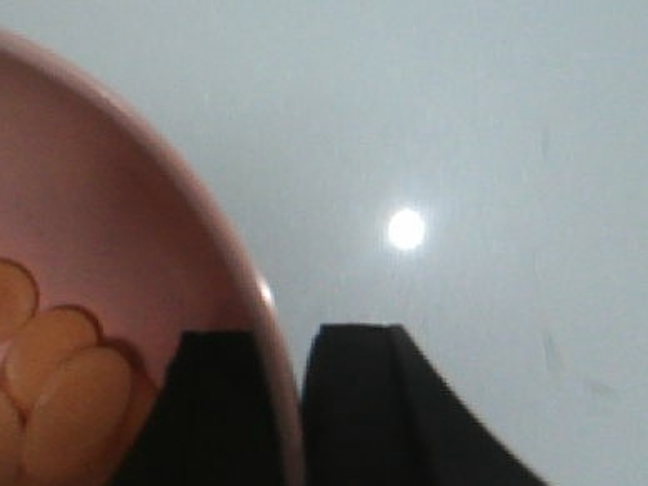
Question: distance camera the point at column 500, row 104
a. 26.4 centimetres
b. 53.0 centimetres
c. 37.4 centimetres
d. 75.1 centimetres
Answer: c

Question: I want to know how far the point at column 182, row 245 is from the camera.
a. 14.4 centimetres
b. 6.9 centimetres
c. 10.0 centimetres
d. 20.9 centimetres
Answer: a

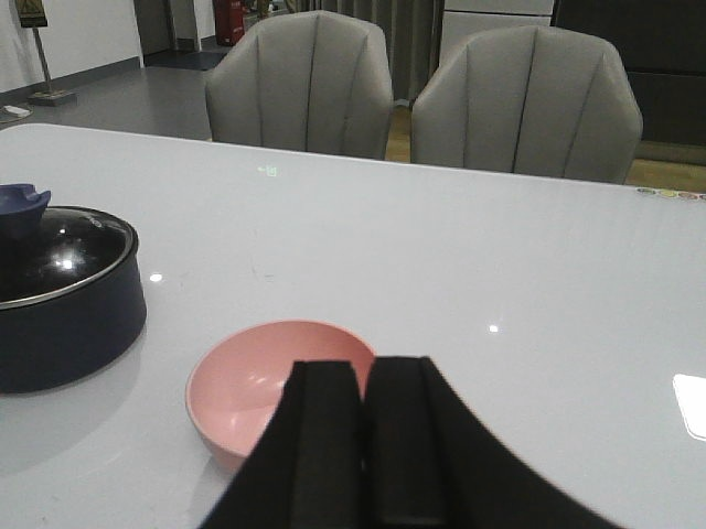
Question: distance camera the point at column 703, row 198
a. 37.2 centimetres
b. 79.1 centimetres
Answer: b

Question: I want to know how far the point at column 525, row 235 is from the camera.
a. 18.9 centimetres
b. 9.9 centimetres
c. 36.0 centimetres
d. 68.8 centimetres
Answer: d

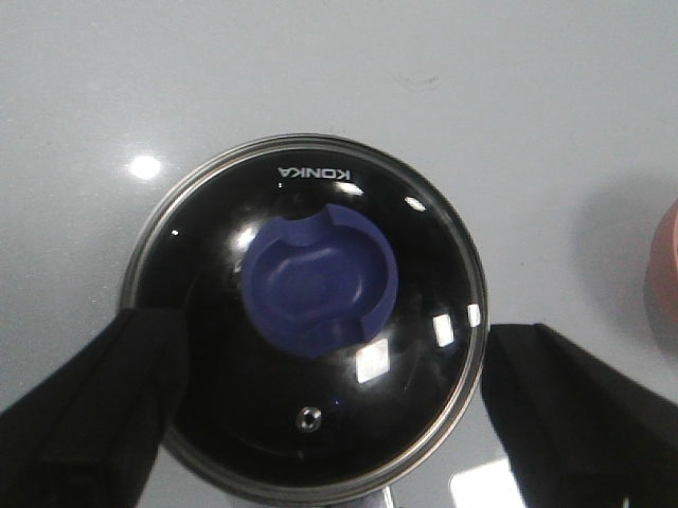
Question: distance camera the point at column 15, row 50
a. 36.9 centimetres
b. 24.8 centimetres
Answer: a

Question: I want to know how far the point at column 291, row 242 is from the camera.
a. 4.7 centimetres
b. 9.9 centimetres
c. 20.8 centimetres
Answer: c

